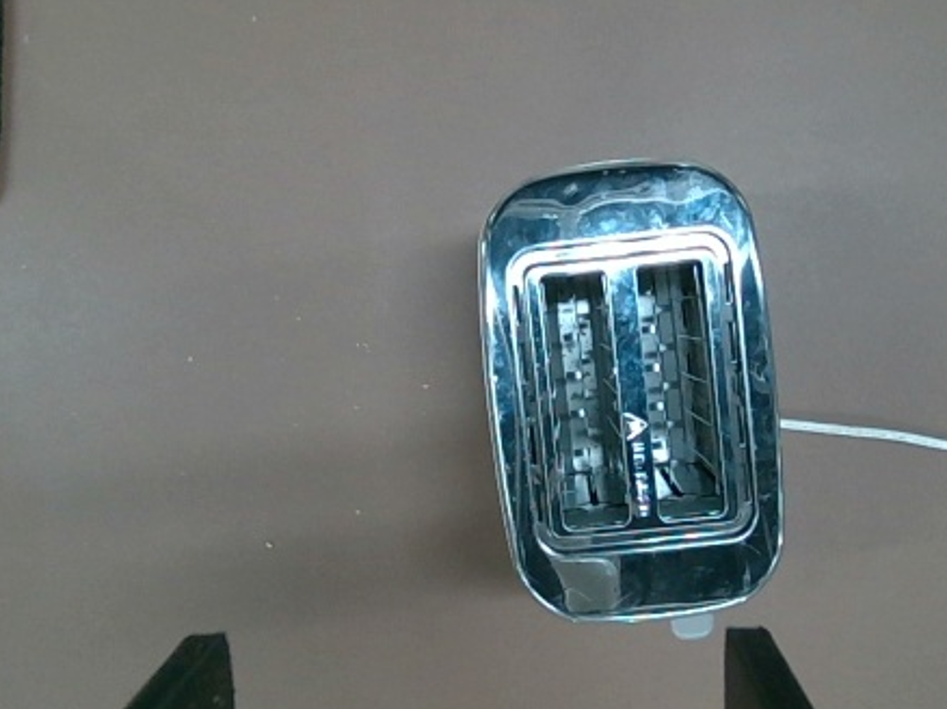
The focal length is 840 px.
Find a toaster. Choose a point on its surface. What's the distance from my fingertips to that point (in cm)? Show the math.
Where the fingertips would meet: at (479, 645), depth ≈ 16.4 cm
Toaster: at (634, 385), depth ≈ 45.0 cm
Forward = object depth - fingertip depth = 45.0 - 16.4 = 28.6 cm
Right of the fingertips ≈ 6.4 cm
Down from the fingertips ≈ -3.6 cm
Distance = sqrt(forward^2 + right^2 + down^2) = sqrt(28.6^2 + 6.4^2 + (-3.6)^2) = 29.5 cm
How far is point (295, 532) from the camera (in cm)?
63.6
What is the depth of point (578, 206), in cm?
44.4
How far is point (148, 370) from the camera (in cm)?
63.4
